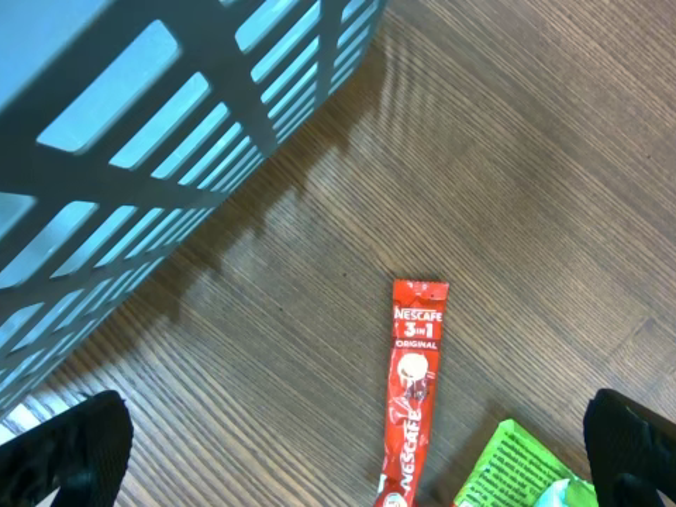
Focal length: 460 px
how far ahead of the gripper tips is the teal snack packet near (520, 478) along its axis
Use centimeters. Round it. 12 centimeters.
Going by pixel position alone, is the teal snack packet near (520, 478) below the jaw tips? Yes.
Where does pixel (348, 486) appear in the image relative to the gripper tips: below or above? Below.
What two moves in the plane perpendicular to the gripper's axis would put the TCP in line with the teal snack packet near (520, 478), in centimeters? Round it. 10 centimeters to the right and 18 centimeters down.
